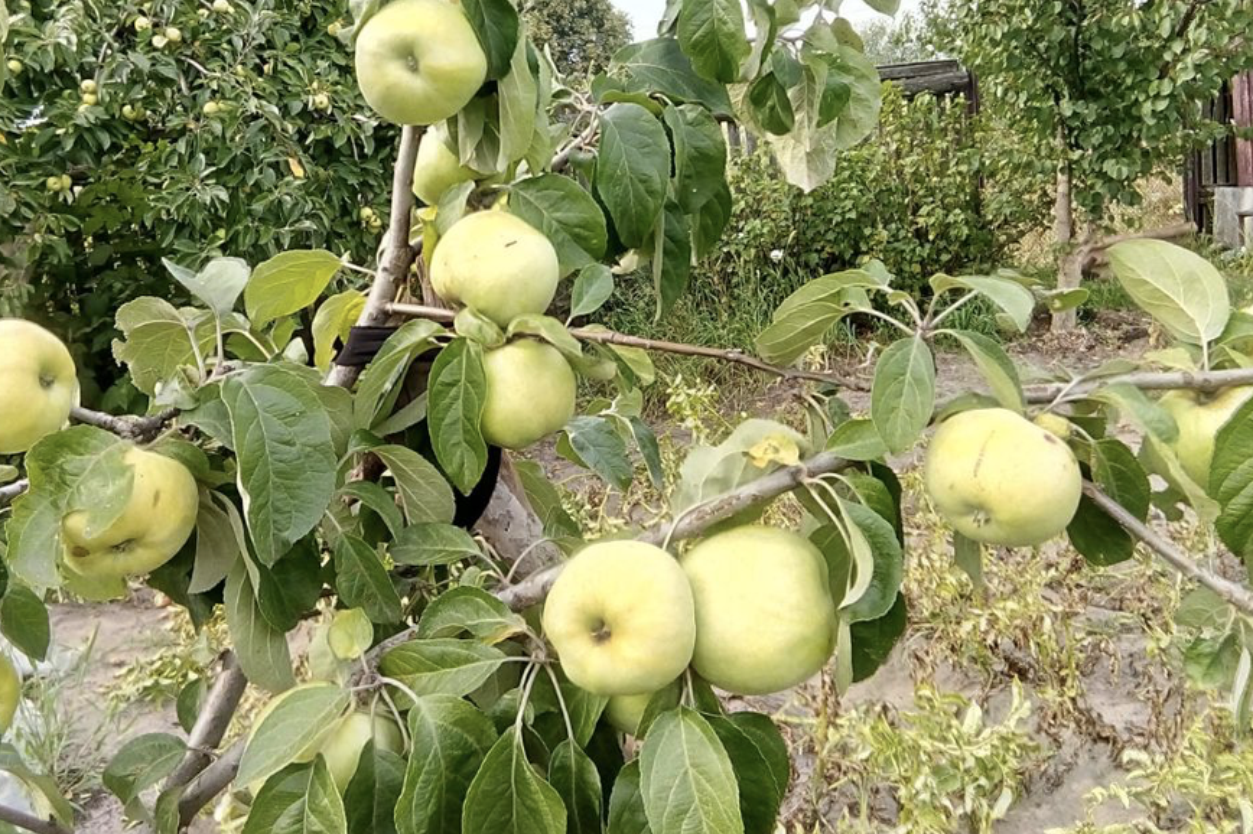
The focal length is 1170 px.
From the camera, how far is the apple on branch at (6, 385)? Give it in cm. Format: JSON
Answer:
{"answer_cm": 55}
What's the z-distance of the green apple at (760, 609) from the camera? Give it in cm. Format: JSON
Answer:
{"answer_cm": 51}
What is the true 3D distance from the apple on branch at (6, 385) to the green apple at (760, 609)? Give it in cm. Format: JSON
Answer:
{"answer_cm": 36}
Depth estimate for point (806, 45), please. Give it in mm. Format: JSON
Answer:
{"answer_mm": 754}
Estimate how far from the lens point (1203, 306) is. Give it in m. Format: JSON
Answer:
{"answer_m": 0.54}
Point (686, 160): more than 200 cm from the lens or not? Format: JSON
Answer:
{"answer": false}
